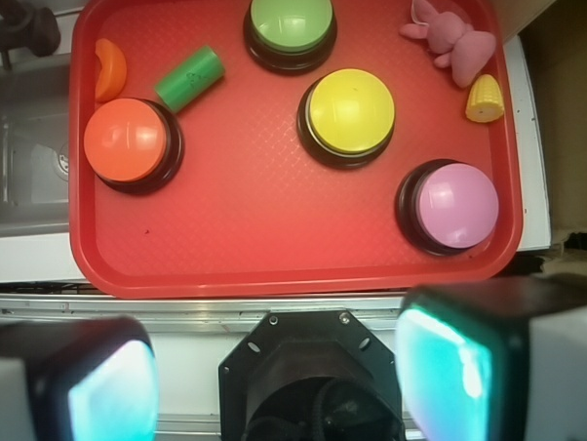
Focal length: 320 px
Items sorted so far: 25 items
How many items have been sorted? 25 items so far
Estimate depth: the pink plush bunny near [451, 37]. 290 mm
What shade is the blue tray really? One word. Red
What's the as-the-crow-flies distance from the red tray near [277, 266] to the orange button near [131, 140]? 166 mm
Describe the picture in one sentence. A robot gripper is over a counter beside a tray holding four round push buttons, a green cylinder, a pink bunny-like toy and a few other small items.
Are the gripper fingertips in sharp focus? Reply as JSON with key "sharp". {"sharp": false}
